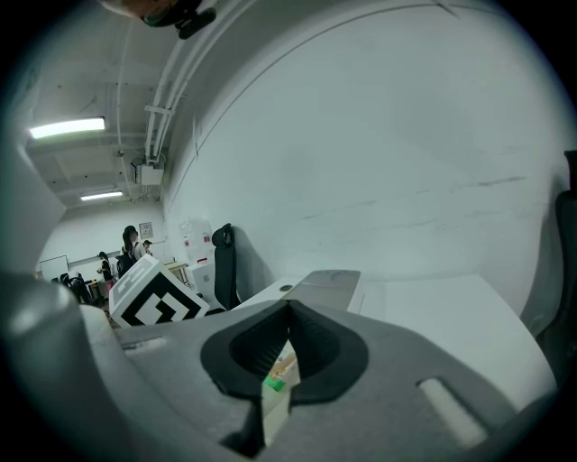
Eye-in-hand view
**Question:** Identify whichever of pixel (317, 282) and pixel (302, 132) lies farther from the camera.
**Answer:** Pixel (302, 132)

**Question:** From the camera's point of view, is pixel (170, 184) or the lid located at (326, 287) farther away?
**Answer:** Pixel (170, 184)

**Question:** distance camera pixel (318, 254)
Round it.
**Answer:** ~0.63 meters

